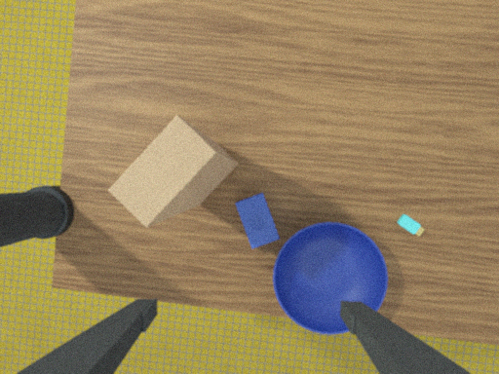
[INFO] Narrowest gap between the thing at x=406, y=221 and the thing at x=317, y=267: 2.7in
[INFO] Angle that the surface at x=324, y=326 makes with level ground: 65°
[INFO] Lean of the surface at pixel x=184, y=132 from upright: 89°
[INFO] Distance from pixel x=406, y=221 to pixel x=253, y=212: 9.8in
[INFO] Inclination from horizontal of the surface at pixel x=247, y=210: 1°
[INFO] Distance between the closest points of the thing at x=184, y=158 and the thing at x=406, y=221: 11.0in
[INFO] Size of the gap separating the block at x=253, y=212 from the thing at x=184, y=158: 1.7in
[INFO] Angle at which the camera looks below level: 87°
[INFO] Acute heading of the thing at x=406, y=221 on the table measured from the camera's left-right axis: 35°
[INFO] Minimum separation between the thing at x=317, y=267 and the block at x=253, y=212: 0.6in
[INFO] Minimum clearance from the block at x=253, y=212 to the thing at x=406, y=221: 7.7in
